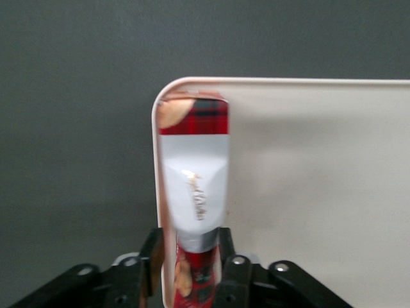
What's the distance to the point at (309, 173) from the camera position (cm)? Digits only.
19.6
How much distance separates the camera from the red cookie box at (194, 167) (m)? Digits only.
0.147
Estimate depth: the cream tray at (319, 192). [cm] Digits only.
20.1
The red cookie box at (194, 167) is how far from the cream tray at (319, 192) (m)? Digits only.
0.115
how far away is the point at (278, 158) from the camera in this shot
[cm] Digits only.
19.2
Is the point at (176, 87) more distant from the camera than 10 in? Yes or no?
no
